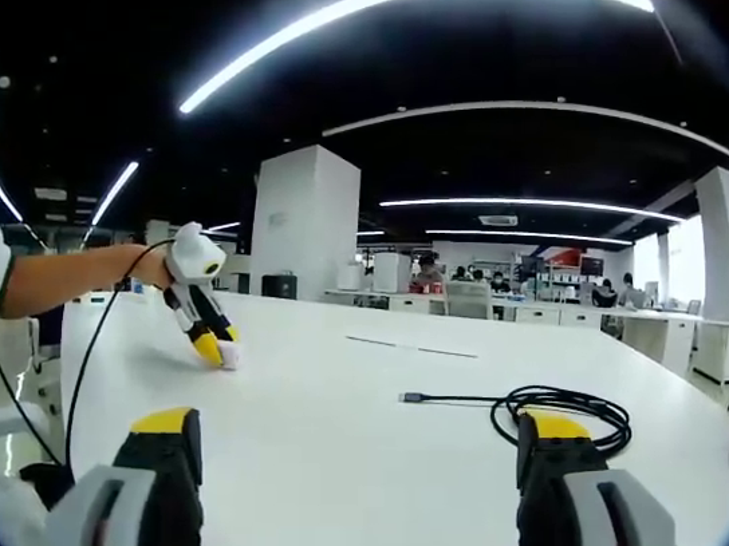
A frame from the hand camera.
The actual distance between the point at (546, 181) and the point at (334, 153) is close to 3296 millimetres.
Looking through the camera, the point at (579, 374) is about 358 millimetres away.
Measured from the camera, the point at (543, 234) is 4988 millimetres away.
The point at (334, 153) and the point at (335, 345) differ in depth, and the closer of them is the point at (335, 345).
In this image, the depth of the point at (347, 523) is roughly 111 millimetres.
